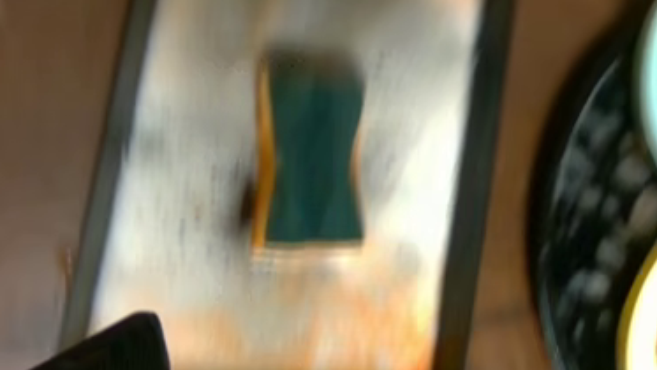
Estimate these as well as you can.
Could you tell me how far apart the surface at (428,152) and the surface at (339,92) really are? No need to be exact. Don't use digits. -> three inches
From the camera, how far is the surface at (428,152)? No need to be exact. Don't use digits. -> thirteen inches
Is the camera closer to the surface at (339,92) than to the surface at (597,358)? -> yes
